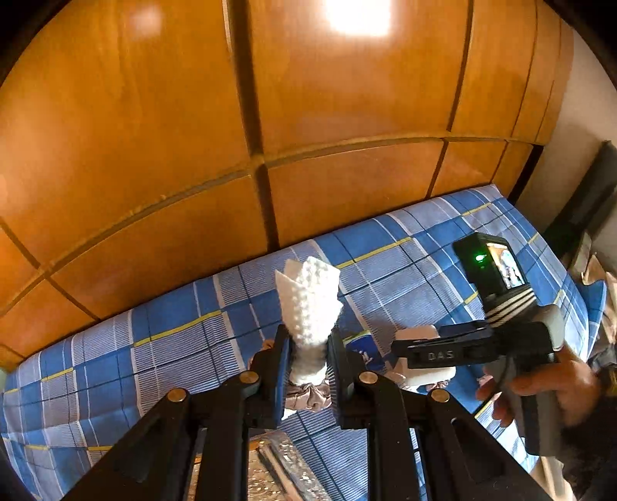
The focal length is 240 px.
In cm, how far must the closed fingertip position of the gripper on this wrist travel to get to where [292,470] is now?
12.9

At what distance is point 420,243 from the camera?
40.0 centimetres

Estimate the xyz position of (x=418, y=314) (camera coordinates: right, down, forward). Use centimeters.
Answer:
(16.6, 6.7, 32.2)

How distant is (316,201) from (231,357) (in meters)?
0.266

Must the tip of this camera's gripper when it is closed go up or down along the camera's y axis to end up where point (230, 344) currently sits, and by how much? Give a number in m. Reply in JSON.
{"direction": "down", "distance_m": 0.065}

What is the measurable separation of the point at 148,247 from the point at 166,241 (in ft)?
0.097

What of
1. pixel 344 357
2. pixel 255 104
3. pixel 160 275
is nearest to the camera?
pixel 344 357

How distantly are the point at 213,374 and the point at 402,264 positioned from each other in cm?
33.1

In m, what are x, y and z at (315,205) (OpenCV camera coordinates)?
(0.014, -0.104, 0.378)

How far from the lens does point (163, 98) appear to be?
158 millimetres

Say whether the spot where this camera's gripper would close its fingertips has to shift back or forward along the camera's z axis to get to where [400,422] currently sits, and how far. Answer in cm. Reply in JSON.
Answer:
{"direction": "back", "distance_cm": 7.8}

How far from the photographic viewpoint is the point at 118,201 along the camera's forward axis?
0.694 ft

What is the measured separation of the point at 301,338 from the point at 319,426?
0.202 m

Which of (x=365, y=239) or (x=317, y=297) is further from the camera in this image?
(x=365, y=239)

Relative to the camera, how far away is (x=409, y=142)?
34.9cm

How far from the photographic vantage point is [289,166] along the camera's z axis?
0.985 feet

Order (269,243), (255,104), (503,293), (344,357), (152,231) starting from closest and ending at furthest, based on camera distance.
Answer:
(344,357) < (503,293) < (255,104) < (152,231) < (269,243)

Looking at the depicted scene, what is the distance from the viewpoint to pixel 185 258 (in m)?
0.331

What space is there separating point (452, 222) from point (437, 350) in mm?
379

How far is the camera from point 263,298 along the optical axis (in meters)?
0.337

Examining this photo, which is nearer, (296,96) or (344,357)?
(344,357)

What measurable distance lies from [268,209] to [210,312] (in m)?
0.174

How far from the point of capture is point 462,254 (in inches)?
6.35

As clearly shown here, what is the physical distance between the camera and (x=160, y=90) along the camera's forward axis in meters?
0.149

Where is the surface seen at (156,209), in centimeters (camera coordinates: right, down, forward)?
(-19.1, -7.6, 25.0)

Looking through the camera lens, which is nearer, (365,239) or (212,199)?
(212,199)

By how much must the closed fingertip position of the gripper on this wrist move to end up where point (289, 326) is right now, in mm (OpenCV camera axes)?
(-7, -9, -26)
